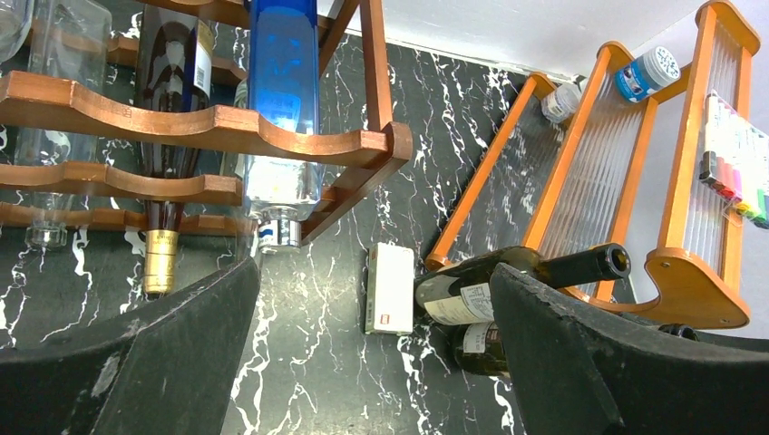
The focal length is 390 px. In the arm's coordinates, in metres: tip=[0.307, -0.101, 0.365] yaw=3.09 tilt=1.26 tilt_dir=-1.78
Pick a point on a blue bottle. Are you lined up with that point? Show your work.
Blue bottle: at (281, 180)
Going straight down, the gripper lands at: (237, 329)
Gap right in the image ≈ -0.005 m (measured parallel to the ground, though from here the point appears right of the landing spot)
Gap up in the image ≈ 0.101 m
Image right, in the arm's axes = (cos(yaw), sin(yaw)) = (cos(3.09), sin(3.09)) = (-0.999, 0.052)
Image up, in the arm's axes = (-sin(yaw), cos(yaw)) = (-0.052, -0.999)
Move = gap right × image right + gap up × image up = -0.005 × (-0.999, 0.052) + 0.101 × (-0.052, -0.999) = (0.000, -0.101) m
Target = tip + move = (0.307, -0.101) + (0.000, -0.101) = (0.307, -0.202) m
Length of the move = √(0.000² + (-0.101)²) = 0.101 m
Lined up (within 0.02 m)? 0.101 ≥ 0.02, so no
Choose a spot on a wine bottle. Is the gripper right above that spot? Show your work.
Wine bottle: at (452, 294)
Going straight down, the gripper lands at: (237, 329)
Gap right in the image ≈ 0.214 m
Gap up in the image ≈ 0.039 m
Image right, in the arm's axes = (cos(yaw), sin(yaw)) = (cos(3.09), sin(3.09)) = (-0.999, 0.052)
Image up, in the arm's axes = (-sin(yaw), cos(yaw)) = (-0.052, -0.999)
Move = gap right × image right + gap up × image up = 0.214 × (-0.999, 0.052) + 0.039 × (-0.052, -0.999) = (-0.216, -0.028) m
Target = tip + move = (0.307, -0.101) + (-0.216, -0.028) = (0.091, -0.129) m
Length of the move = √((-0.216)² + (-0.028)²) = 0.218 m
Lined up (within 0.02 m)? 0.218 ≥ 0.02, so no
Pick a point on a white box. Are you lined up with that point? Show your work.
White box: at (391, 258)
Going straight down, the gripper lands at: (237, 329)
Gap right in the image ≈ 0.177 m
Gap up in the image ≈ 0.093 m
Image right, in the arm's axes = (cos(yaw), sin(yaw)) = (cos(3.09), sin(3.09)) = (-0.999, 0.052)
Image up, in the arm's axes = (-sin(yaw), cos(yaw)) = (-0.052, -0.999)
Move = gap right × image right + gap up × image up = 0.177 × (-0.999, 0.052) + 0.093 × (-0.052, -0.999) = (-0.182, -0.084) m
Target = tip + move = (0.307, -0.101) + (-0.182, -0.084) = (0.125, -0.185) m
Length of the move = √((-0.182)² + (-0.084)²) = 0.200 m
Lined up (within 0.02 m)? 0.200 ≥ 0.02, so no
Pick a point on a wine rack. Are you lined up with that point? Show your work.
Wine rack: at (46, 103)
Going straight down, the gripper lands at: (237, 329)
Gap right in the image ≈ -0.141 m
Gap up in the image ≈ 0.089 m
Image right, in the arm's axes = (cos(yaw), sin(yaw)) = (cos(3.09), sin(3.09)) = (-0.999, 0.052)
Image up, in the arm's axes = (-sin(yaw), cos(yaw)) = (-0.052, -0.999)
Move = gap right × image right + gap up × image up = -0.141 × (-0.999, 0.052) + 0.089 × (-0.052, -0.999) = (0.136, -0.096) m
Target = tip + move = (0.307, -0.101) + (0.136, -0.096) = (0.443, -0.197) m
Length of the move = √(0.136² + (-0.096)²) = 0.166 m
Lined up (within 0.02 m)? 0.166 ≥ 0.02, so no
